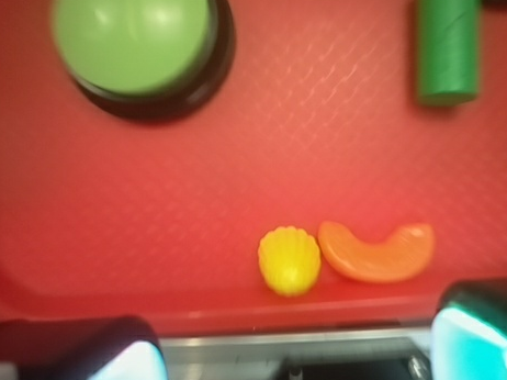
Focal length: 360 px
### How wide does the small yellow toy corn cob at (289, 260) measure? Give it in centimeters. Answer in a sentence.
The physical width of the small yellow toy corn cob at (289, 260) comes out to 2.9 cm.

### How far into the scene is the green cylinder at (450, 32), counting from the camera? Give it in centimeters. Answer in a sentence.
From where the picture was taken, the green cylinder at (450, 32) is about 16.5 cm away.

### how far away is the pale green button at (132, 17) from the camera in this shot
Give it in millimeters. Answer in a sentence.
The distance between the lens and the pale green button at (132, 17) is 148 mm.

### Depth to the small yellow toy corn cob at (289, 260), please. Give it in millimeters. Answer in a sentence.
The distance from the camera to the small yellow toy corn cob at (289, 260) is 162 mm.

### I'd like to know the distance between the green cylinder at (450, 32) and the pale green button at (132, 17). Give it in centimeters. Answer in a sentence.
Taking depth into account, the green cylinder at (450, 32) and the pale green button at (132, 17) are 14.2 cm apart.

